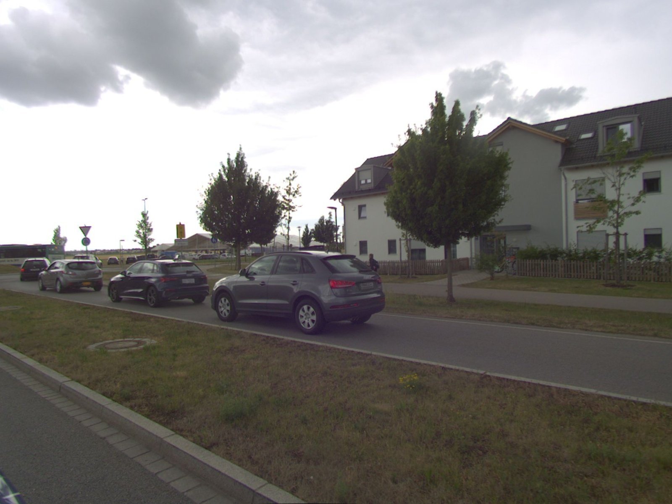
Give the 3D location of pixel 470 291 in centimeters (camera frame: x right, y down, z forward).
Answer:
(561, 160, 1802)

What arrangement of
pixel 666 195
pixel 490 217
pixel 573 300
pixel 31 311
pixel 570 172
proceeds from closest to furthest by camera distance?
pixel 31 311, pixel 490 217, pixel 573 300, pixel 666 195, pixel 570 172

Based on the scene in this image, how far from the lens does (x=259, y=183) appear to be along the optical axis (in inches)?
889

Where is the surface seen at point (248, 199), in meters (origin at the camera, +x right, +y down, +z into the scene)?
(-4.47, -2.59, 20.98)

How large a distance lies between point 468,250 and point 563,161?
7.51 metres

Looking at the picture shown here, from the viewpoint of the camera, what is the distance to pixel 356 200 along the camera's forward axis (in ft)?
114

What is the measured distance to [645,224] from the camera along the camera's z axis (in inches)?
907

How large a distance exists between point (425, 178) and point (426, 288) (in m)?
7.10

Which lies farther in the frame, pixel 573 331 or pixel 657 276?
pixel 657 276

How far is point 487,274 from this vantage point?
24991mm

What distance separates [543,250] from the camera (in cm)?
2250

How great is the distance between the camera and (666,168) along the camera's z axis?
22442mm

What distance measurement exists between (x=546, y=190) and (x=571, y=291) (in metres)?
10.7

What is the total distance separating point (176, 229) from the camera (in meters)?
18.7

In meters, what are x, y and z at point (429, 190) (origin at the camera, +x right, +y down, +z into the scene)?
(3.00, -1.93, 13.81)

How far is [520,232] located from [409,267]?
786 cm

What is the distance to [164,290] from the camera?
11.6 m

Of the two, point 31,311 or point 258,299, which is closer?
point 258,299

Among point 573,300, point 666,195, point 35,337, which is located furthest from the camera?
point 666,195

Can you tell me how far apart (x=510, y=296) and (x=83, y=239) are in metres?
26.8

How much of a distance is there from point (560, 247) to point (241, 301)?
2240 centimetres

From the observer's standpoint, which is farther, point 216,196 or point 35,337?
point 216,196

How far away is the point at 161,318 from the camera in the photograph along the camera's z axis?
9.42m
